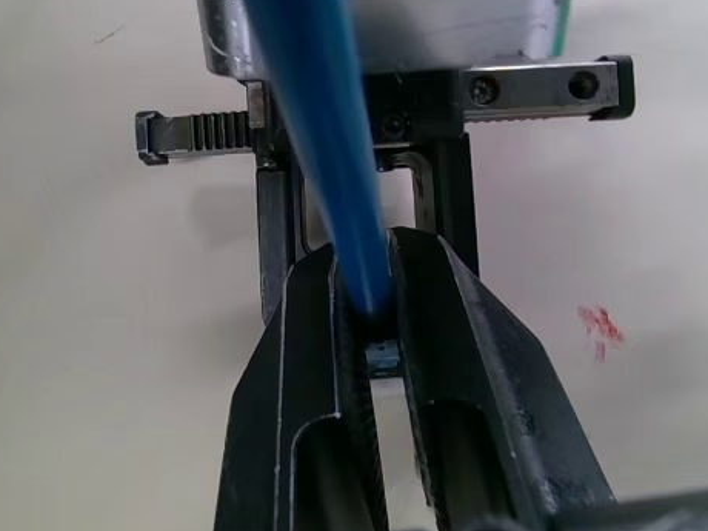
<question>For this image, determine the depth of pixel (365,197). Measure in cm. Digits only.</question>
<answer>6.4</answer>
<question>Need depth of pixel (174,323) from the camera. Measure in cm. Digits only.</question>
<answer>16.6</answer>
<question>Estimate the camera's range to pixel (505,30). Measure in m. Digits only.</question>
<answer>0.078</answer>
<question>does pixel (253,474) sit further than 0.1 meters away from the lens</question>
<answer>No.</answer>
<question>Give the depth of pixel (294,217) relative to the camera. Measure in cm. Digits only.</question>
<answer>12.7</answer>
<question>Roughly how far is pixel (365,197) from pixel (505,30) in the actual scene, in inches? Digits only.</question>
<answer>1.3</answer>
